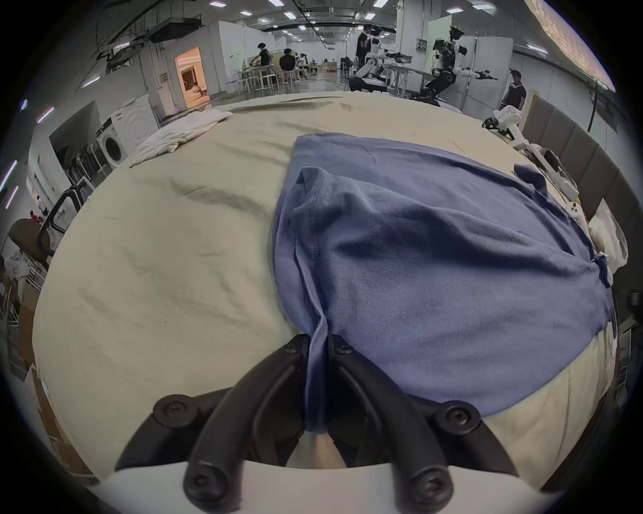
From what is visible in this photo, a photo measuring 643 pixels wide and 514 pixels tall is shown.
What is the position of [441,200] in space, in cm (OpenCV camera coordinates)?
(11.5, -5.5, 15.5)

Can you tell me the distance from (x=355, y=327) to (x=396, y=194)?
11.0cm

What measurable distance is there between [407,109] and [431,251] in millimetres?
535

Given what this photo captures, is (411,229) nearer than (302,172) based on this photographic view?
Yes

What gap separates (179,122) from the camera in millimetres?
341

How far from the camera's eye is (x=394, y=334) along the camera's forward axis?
10.2 cm

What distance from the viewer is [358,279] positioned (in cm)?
11.7

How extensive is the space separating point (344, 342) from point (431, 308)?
62 millimetres

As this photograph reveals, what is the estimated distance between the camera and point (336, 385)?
2.89 inches

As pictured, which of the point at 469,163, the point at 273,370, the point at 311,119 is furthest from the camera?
the point at 311,119

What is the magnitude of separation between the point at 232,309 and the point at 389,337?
9.7 cm

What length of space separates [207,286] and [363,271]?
0.11 m

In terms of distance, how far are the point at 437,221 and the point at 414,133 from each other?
26.1 cm

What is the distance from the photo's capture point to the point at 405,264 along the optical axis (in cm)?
12.4

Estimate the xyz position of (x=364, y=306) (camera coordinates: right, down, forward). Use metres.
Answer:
(0.026, 0.029, 0.110)

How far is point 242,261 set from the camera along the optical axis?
5.02 inches

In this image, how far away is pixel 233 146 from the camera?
0.24 m

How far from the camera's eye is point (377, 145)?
0.706 feet

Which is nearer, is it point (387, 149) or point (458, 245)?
point (458, 245)

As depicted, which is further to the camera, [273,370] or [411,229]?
[411,229]

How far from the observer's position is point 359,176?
0.17m

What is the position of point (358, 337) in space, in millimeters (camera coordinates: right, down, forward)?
(21, 46, 102)

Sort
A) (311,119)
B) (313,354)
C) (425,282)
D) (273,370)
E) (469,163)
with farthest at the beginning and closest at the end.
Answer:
(311,119)
(469,163)
(425,282)
(313,354)
(273,370)
